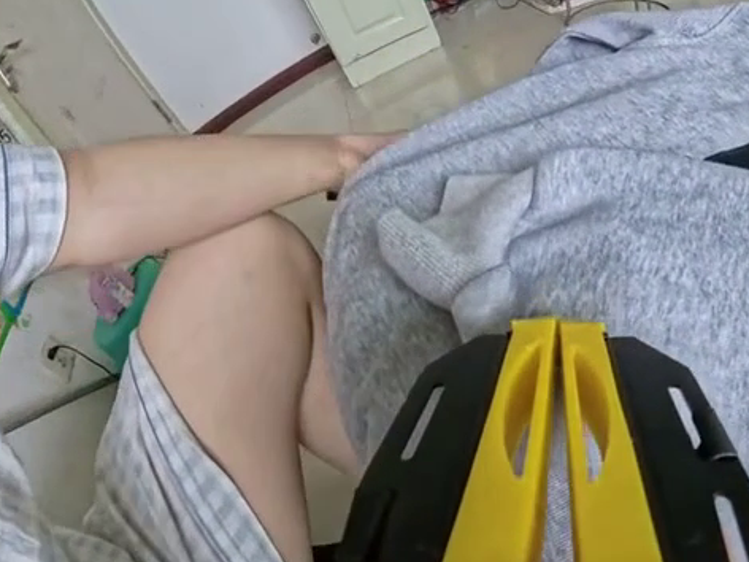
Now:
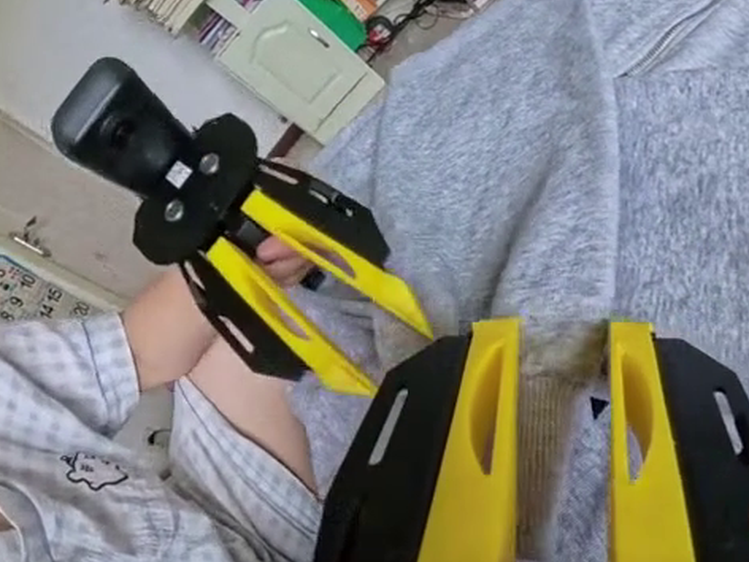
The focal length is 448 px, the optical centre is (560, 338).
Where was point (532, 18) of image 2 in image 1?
out of view
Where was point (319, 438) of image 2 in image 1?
out of view
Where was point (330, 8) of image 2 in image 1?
out of view
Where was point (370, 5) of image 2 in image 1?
out of view
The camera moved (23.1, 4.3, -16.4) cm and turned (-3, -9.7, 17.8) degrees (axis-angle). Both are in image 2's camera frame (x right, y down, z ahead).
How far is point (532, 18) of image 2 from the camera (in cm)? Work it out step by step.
In image 1: out of view, so can't triangulate
Depth ≈ 38.4 cm
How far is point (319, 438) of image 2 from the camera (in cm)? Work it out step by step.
In image 1: out of view, so can't triangulate
Depth ≈ 30.3 cm
